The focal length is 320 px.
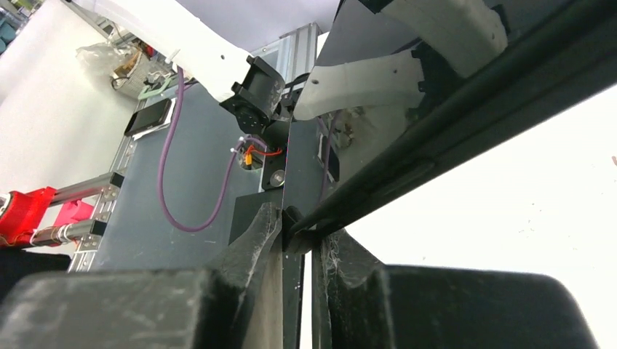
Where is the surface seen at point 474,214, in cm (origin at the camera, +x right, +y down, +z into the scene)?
(18.6, 4.5, 34.9)

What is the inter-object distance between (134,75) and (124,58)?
7.76 inches

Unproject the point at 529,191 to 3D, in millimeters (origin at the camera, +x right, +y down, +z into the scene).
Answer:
(238, 19, 333)

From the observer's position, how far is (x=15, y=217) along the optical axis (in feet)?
2.679

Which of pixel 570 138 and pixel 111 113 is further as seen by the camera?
pixel 111 113

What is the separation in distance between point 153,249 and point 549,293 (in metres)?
0.652

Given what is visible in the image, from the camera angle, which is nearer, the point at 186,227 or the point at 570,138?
the point at 570,138

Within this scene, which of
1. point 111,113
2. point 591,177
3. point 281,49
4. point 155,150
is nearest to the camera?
point 591,177

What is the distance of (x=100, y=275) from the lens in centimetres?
3.3

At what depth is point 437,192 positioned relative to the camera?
37.9 cm

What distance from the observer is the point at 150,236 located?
2.002ft

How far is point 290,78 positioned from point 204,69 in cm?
24.7

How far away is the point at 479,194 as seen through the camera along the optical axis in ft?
1.166

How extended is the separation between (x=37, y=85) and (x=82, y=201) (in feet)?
6.239

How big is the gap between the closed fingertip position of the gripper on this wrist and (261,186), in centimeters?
37.7

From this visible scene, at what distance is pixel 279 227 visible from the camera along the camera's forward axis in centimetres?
12.0

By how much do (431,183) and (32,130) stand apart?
8.267 ft

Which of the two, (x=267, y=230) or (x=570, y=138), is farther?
(x=570, y=138)

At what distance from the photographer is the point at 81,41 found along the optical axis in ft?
7.932

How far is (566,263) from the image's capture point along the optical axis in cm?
29.0

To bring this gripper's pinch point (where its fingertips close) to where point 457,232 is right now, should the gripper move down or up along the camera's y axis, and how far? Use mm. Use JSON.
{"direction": "down", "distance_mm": 46}

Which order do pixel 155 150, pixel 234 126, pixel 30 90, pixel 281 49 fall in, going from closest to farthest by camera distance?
pixel 234 126 → pixel 281 49 → pixel 155 150 → pixel 30 90

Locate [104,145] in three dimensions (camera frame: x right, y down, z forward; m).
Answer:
(-1.546, -0.217, 2.399)

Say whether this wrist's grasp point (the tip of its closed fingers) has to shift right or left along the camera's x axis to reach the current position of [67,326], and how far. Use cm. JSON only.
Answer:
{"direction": "left", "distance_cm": 2.0}

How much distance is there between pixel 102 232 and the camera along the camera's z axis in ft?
2.304

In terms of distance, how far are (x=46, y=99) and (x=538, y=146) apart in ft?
8.969

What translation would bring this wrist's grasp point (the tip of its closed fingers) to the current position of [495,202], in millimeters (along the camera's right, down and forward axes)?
(211, 13, 194)
